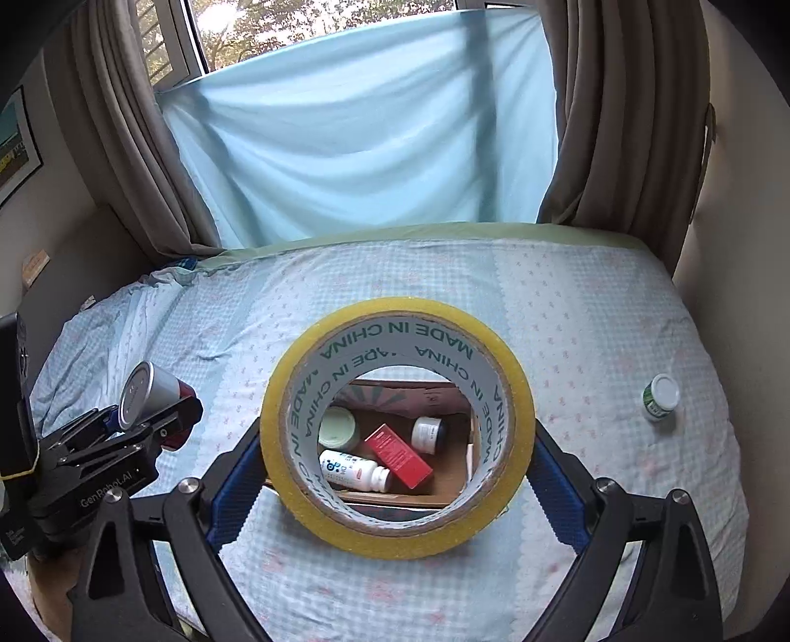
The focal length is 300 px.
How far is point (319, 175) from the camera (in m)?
0.877
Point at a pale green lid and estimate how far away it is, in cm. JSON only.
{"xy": [337, 428], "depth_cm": 43.9}
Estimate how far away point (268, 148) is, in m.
0.800
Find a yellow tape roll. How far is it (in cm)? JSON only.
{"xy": [296, 390], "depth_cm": 10.0}
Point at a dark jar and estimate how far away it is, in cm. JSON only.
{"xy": [427, 434], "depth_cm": 39.9}
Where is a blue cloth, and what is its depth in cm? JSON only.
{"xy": [371, 133], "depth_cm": 75.3}
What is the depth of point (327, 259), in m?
0.750
